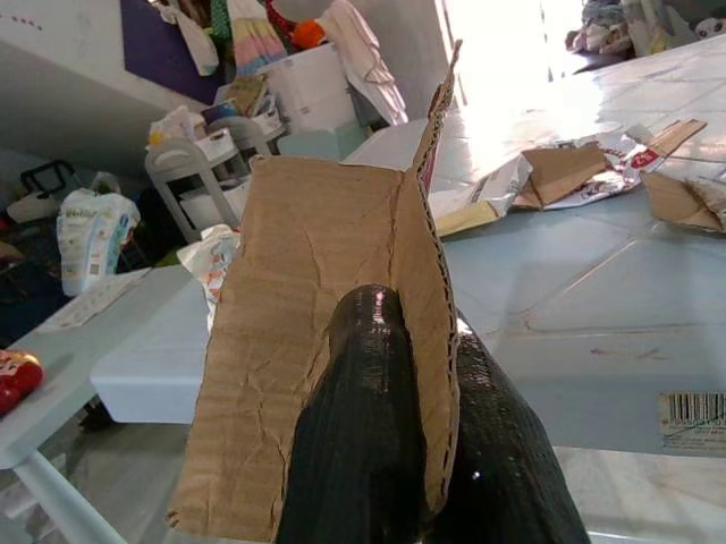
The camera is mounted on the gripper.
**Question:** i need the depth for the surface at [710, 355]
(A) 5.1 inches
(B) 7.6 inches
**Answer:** (B) 7.6 inches

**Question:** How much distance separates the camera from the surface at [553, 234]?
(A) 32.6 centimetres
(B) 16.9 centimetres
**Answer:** (A) 32.6 centimetres

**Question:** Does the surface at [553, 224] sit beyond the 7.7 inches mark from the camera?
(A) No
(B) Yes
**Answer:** (B) Yes

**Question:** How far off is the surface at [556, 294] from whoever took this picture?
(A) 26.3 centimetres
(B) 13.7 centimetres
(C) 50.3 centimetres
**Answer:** (A) 26.3 centimetres

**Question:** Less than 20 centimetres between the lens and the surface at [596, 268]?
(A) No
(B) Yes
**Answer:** (A) No

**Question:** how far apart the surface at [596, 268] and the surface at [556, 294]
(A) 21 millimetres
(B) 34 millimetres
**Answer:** (B) 34 millimetres

